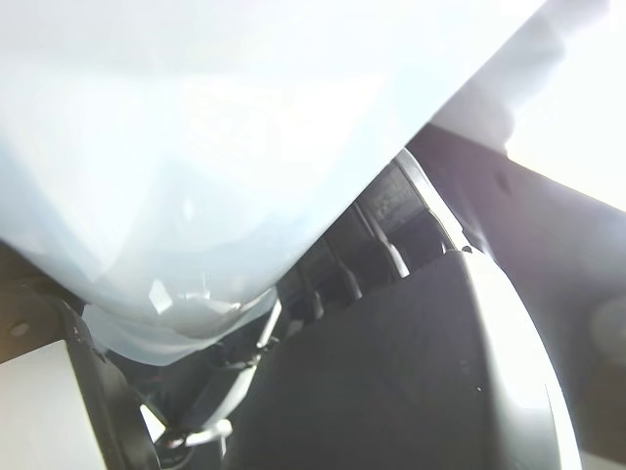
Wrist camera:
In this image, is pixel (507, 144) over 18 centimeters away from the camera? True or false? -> true
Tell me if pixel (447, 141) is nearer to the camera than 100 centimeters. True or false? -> true
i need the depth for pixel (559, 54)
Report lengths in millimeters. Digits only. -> 321
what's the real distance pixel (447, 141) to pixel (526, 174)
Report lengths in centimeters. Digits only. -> 11.4
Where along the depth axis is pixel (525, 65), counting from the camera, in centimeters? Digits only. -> 34.0
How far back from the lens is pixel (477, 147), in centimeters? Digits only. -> 43.7
